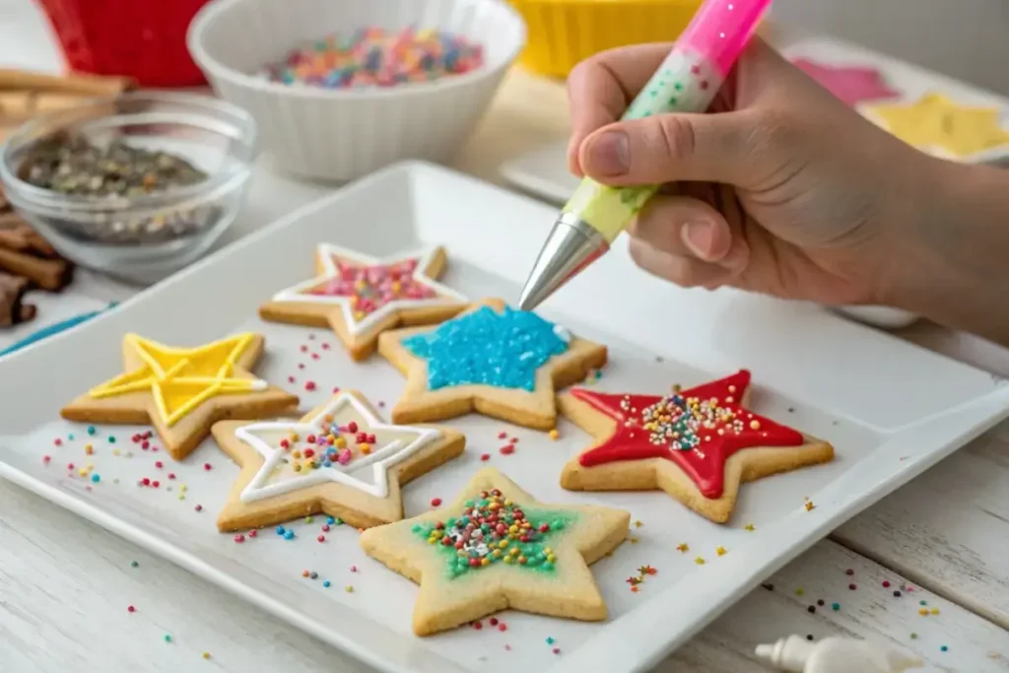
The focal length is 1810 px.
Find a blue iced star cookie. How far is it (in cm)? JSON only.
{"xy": [488, 367], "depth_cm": 54.3}
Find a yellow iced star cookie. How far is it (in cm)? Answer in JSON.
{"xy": [181, 389], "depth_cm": 53.2}
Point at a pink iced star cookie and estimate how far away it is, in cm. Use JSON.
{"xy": [367, 296], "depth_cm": 57.9}
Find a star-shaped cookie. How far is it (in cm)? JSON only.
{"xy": [683, 444], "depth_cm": 50.5}
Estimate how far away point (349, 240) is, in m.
0.62
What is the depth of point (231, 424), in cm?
51.9
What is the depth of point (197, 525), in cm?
48.8
